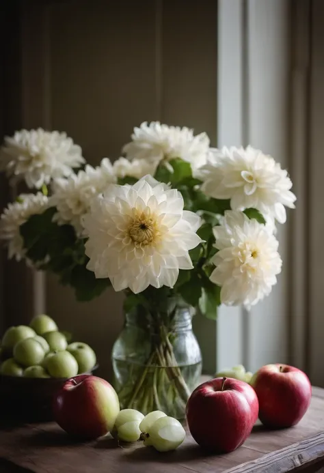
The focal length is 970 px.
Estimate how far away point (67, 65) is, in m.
1.594
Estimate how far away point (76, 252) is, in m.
1.278
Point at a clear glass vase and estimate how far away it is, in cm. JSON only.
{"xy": [157, 361], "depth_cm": 121.3}
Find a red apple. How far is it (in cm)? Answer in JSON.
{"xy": [221, 413], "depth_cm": 108.4}
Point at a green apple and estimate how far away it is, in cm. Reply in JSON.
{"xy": [83, 355], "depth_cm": 126.5}
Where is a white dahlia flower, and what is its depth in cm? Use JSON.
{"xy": [139, 235], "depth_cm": 107.2}
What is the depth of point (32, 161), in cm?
133.5
